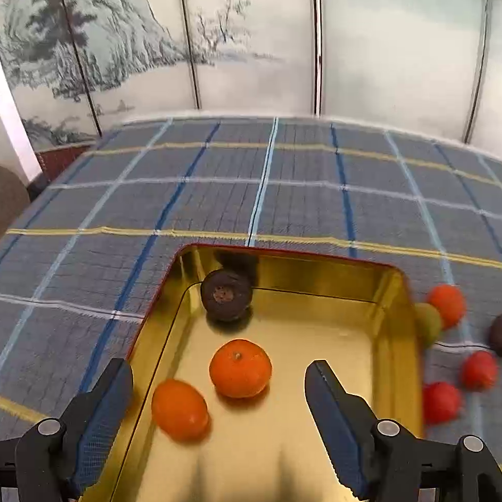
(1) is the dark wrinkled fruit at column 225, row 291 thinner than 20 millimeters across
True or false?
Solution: false
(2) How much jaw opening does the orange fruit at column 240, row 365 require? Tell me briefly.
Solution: Close to 39 millimeters.
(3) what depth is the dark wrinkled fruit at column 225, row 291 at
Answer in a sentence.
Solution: That's 241 millimeters.
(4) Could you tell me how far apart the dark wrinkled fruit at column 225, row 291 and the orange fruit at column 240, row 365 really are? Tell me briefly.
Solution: Around 66 millimeters, point to point.
